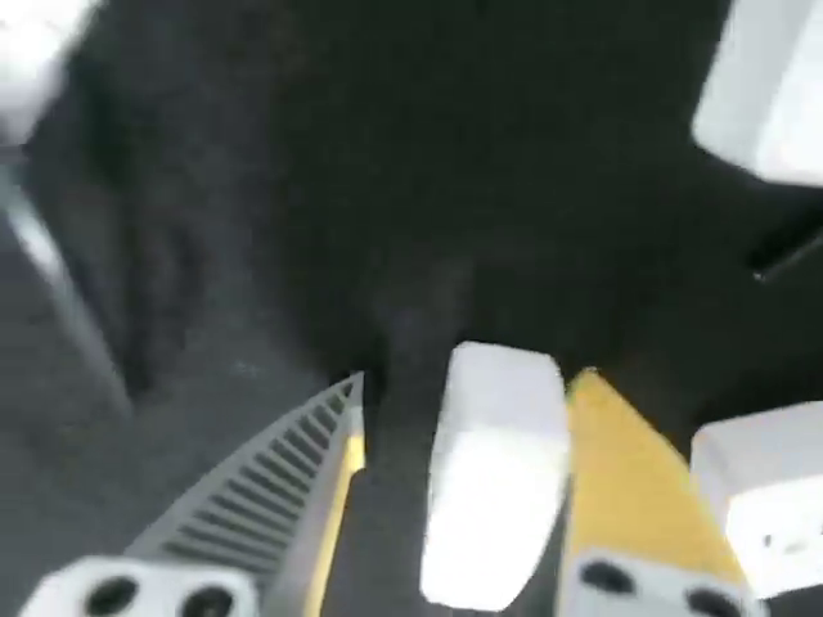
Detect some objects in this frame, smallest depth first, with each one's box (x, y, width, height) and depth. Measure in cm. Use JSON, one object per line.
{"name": "white block", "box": [19, 557, 239, 60], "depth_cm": 6.9}
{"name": "white block", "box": [692, 0, 131, 185], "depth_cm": 7.7}
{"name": "thin metal rod", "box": [0, 166, 134, 252], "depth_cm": 9.2}
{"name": "white block", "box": [421, 343, 149, 268], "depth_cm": 9.7}
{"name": "thin metal rod", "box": [750, 212, 73, 72], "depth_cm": 10.5}
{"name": "white block", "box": [692, 402, 131, 196], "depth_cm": 11.4}

